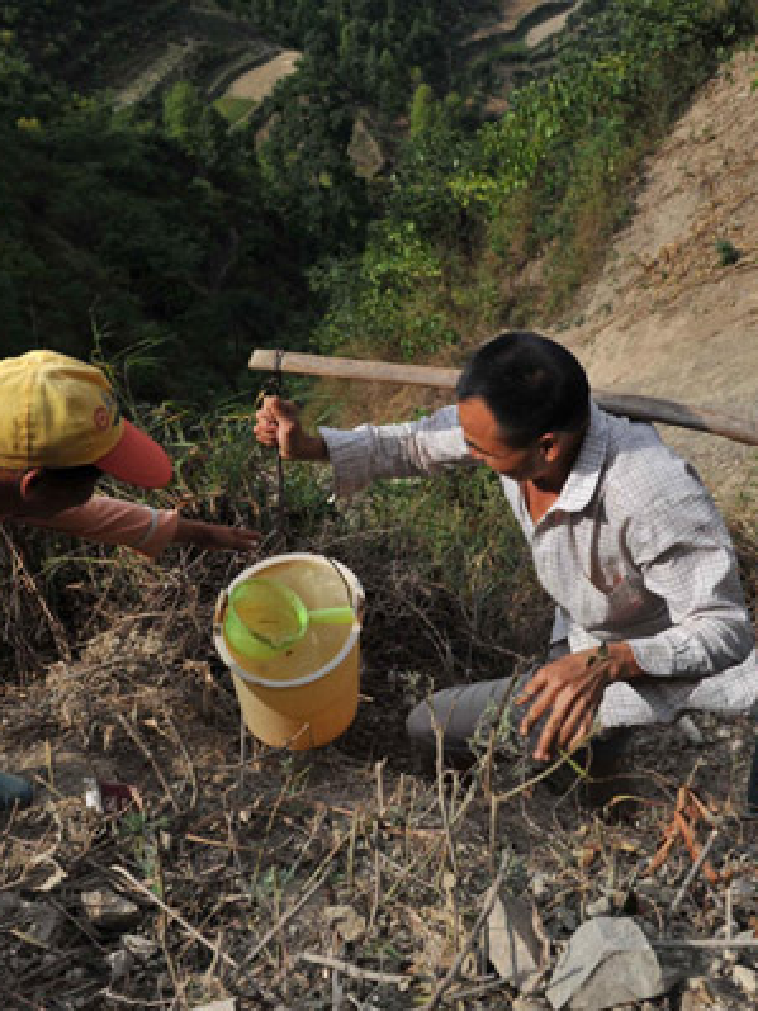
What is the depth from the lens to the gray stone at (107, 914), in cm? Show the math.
Edge pixels: (80, 895), (139, 924)
Physical span across the view: about 11.0 cm
Apparent span = sqrt((139 - 80)^2 + (924 - 895)^2) = 66 px
Focal length: about 990 px
Distance = focal length * physical span / apparent span = 990 * 11.0 / 66 = 165.0 cm
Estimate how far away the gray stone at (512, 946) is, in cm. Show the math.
Edge pixels: (511, 894), (519, 989)
Physical span across the view: about 13.9 cm
Apparent span = sqrt((519 - 511)^2 + (989 - 894)^2) = 95 px
Distance = focal length * physical span / apparent span = 990 * 13.9 / 95 = 144.9 cm
